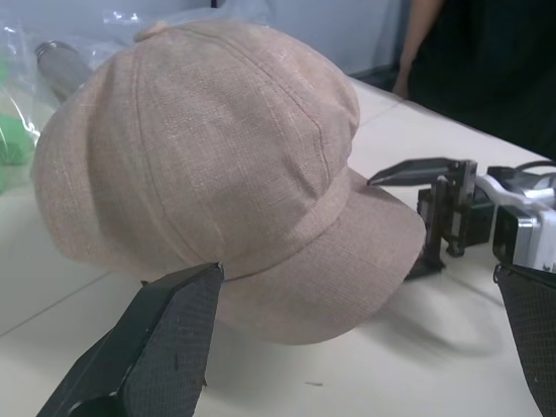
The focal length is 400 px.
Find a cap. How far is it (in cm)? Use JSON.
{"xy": [203, 151], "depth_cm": 15.7}
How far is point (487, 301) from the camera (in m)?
0.373
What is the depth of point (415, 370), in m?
0.305
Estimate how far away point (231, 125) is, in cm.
15.9
